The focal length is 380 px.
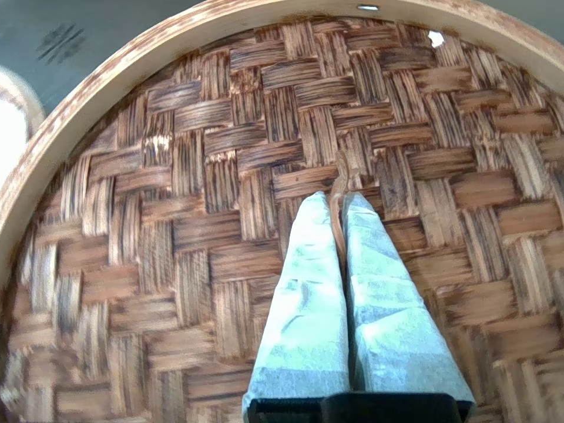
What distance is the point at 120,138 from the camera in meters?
0.17

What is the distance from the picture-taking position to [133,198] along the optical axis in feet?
0.55

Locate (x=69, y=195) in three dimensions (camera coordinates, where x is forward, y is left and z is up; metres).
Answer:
(0.168, 0.092, 0.007)

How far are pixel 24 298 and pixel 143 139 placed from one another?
0.265ft

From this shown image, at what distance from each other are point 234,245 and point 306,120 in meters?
0.06

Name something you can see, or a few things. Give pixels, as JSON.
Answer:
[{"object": "thin woven handle", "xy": [334, 204]}]

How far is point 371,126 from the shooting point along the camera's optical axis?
16.0cm

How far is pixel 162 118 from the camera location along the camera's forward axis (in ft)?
0.58

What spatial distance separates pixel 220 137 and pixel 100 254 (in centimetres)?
7.0

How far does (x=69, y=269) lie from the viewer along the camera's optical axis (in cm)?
15.9

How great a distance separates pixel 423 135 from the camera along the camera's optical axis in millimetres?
156

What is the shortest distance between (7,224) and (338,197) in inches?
5.26

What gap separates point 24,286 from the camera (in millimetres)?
159

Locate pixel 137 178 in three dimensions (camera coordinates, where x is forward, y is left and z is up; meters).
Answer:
(0.169, 0.063, 0.014)

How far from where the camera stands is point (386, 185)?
15.0 centimetres
